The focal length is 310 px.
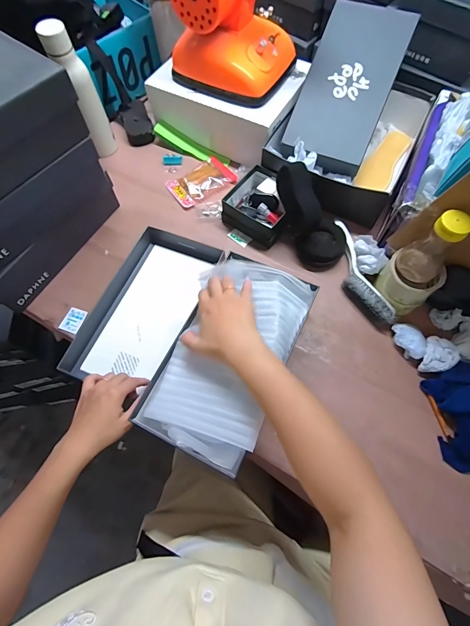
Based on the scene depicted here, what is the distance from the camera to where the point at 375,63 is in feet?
1.908

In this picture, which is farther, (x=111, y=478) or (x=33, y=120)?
(x=111, y=478)

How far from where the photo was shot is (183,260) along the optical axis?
633 millimetres

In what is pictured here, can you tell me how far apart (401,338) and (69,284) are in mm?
610

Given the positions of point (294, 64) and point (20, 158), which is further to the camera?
point (294, 64)

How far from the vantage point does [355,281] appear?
55.5 centimetres

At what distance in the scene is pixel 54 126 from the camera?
435 millimetres

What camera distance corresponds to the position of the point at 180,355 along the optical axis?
45.2 centimetres

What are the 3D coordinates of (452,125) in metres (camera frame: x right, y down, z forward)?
(0.367, -0.316, 0.529)

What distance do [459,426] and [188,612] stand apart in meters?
0.431

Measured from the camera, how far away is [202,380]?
1.444 feet

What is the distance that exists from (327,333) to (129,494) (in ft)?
3.043

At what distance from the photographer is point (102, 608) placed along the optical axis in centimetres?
25.9

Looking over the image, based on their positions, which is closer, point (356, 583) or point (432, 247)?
point (356, 583)

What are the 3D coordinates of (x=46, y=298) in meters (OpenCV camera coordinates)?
(-0.354, -0.027, 0.589)

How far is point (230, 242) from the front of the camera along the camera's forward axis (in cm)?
62.9

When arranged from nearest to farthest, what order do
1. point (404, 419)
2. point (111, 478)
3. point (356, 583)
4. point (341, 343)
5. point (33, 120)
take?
point (356, 583) → point (33, 120) → point (404, 419) → point (341, 343) → point (111, 478)

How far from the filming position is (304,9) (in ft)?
2.282

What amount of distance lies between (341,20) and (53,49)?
529mm

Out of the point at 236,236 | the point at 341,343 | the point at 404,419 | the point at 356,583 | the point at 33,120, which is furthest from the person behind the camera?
the point at 236,236

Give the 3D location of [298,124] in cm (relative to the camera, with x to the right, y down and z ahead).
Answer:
(12.3, -36.6, 60.9)

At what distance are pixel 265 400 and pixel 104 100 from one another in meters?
0.808

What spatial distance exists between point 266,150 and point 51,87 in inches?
14.20
